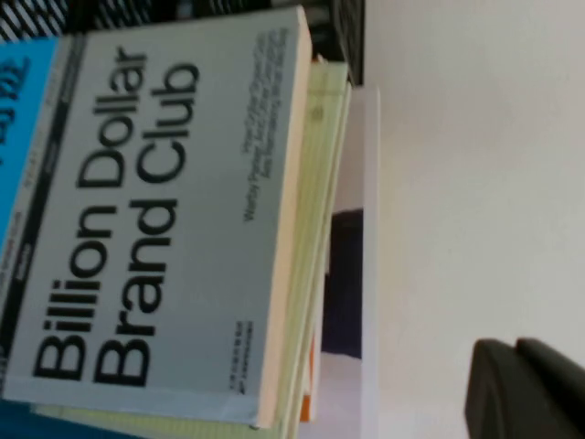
Prompt: Tell me the distance from the viewpoint to pixel [406, 119]. Report lengths in cm.
Response: roughly 36.7 centimeters

Prompt: Is pixel [20, 420] nearer to the point the photo was taken from than pixel [336, 299]?
Response: yes

Prompt: Is the gap between the camera and pixel [394, 409] smaller than 20 centimeters?
Response: no

